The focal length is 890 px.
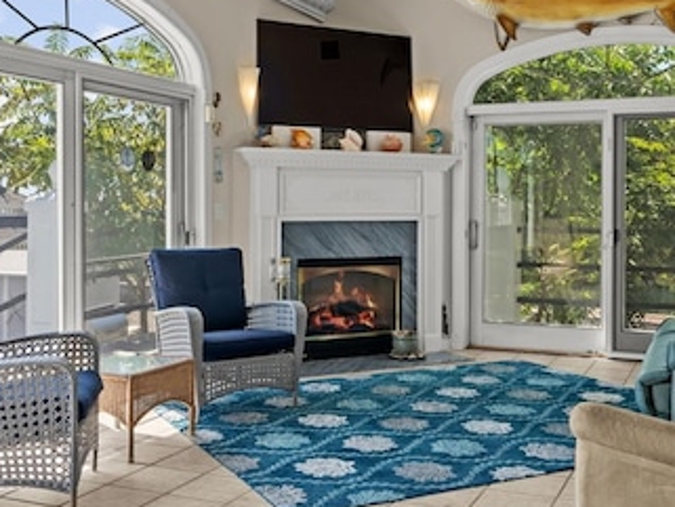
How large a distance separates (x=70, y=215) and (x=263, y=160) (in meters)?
1.68

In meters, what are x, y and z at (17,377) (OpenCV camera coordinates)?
(-1.19, 0.46, 3.41)

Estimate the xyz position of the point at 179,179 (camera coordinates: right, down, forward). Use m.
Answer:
(-1.04, -0.49, 5.93)

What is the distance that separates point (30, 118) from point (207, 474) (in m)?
2.11

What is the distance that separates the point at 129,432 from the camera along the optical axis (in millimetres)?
4113

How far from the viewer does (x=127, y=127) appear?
5.45m

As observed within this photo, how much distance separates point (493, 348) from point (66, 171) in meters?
3.67

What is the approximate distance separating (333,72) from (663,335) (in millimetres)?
3057

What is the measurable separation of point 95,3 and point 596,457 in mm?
4041

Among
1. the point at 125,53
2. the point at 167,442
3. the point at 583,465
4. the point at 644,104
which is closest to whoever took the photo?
the point at 583,465

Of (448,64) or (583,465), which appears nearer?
(583,465)

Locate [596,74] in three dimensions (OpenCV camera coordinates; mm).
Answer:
(1960, -1353, 6604)

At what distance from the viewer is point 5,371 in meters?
3.37

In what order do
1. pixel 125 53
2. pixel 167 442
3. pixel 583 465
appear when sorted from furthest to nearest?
pixel 125 53 > pixel 167 442 > pixel 583 465

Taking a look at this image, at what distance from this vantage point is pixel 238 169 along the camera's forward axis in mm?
6267

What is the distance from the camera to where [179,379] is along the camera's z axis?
14.2ft

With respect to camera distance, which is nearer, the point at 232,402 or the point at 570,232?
the point at 232,402

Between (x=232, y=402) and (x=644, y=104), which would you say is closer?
(x=232, y=402)

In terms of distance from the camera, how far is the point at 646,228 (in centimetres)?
653

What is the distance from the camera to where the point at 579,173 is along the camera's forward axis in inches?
264

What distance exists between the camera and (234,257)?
213 inches

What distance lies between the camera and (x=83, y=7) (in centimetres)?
510

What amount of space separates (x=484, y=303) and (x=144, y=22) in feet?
11.2
